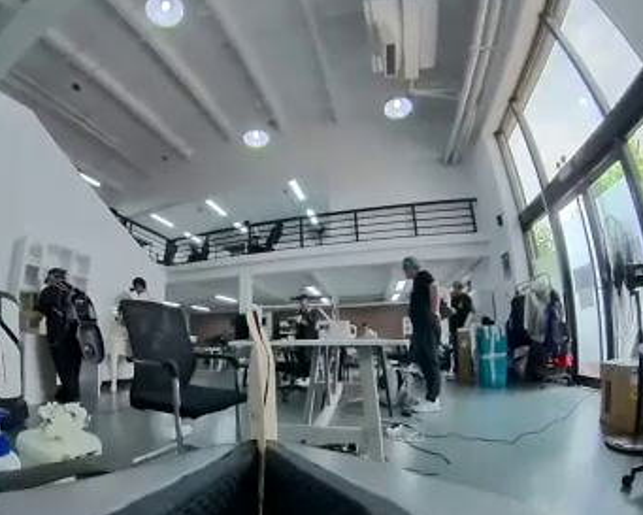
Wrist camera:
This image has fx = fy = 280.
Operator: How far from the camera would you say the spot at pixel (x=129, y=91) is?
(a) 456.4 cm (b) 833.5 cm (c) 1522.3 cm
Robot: a
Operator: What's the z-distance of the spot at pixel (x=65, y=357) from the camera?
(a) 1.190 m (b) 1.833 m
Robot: b
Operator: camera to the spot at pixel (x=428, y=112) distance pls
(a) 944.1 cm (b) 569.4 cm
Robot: b
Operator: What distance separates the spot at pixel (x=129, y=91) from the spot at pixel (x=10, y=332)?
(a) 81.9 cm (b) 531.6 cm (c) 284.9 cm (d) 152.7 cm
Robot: b
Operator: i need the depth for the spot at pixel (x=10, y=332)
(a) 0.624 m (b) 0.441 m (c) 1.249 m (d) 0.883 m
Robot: c
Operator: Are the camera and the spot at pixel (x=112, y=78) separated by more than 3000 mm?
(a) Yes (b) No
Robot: a
